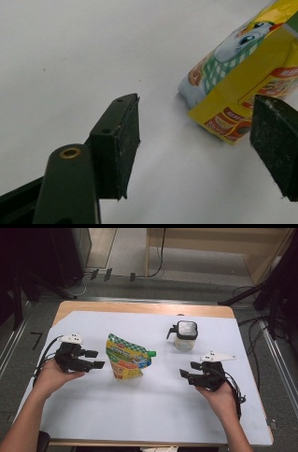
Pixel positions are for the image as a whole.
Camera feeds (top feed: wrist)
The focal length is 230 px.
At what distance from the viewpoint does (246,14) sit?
278 mm

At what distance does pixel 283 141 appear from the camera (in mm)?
74

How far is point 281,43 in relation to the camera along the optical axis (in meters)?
0.087

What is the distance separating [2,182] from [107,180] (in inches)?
4.33

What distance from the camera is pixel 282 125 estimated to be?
0.075 meters

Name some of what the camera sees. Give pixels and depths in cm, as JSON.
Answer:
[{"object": "pouch", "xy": [272, 49], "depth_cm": 9.2}]

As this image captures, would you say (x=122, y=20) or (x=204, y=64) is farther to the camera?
(x=122, y=20)

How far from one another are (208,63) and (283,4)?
0.180ft

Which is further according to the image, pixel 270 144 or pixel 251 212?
pixel 251 212

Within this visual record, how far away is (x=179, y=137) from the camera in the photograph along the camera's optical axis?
184 millimetres

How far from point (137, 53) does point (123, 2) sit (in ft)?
0.237

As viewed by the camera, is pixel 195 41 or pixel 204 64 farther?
pixel 195 41

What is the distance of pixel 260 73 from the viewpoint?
0.104 meters

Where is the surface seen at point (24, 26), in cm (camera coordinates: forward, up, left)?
(21.5, 7.7, 11.0)

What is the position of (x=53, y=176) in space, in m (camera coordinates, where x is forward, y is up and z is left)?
(0.063, -0.017, 0.025)

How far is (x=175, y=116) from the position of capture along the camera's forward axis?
0.193 meters

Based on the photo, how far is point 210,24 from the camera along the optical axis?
257 mm

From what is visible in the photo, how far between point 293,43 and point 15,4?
24.0cm
